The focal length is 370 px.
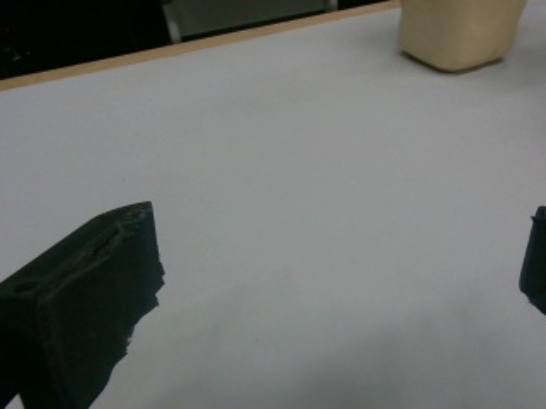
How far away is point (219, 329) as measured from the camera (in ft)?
0.509

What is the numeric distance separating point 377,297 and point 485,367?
4.7cm

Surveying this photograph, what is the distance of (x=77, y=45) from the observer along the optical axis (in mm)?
1643

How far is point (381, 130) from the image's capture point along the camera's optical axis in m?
0.253

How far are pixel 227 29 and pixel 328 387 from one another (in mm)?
1819

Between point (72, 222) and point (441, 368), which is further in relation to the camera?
point (72, 222)

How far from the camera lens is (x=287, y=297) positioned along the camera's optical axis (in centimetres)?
16.2

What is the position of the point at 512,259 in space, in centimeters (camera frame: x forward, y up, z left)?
(16.2, -2.6, -11.1)

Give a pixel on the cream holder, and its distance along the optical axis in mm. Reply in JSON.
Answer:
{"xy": [459, 33], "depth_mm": 281}

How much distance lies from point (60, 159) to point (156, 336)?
0.555 feet

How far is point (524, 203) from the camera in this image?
0.187 m

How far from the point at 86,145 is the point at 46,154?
0.086 ft

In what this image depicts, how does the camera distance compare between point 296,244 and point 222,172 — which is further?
point 222,172

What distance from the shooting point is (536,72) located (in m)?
0.298

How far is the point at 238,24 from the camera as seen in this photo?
1.718m

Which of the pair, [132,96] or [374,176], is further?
[132,96]

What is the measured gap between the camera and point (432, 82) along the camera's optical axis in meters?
0.300

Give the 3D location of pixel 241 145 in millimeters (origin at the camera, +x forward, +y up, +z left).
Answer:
(256, 40, 21)
